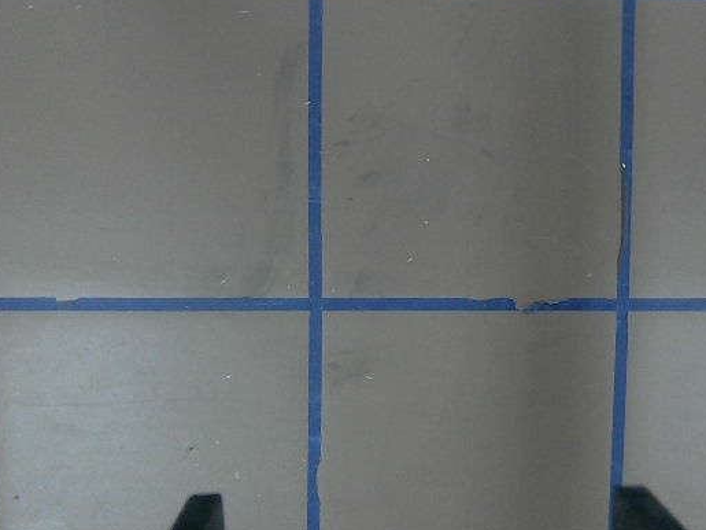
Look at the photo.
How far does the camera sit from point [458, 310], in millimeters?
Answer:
482 mm.
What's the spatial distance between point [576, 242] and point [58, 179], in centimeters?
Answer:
38.6 cm.
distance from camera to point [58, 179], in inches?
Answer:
18.3 in.
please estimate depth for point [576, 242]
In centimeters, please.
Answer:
48.3 cm.
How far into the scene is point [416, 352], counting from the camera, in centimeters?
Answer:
48.2 cm.
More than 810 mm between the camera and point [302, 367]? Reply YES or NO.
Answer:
NO.
